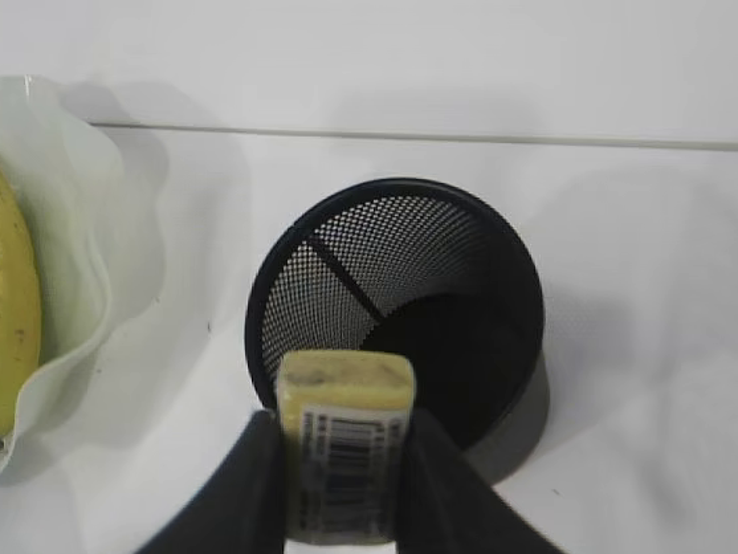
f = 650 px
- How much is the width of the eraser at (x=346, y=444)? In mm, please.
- 18 millimeters
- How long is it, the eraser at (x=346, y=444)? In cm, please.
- 3.3 centimeters
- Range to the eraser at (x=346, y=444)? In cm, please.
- 10.4 centimeters
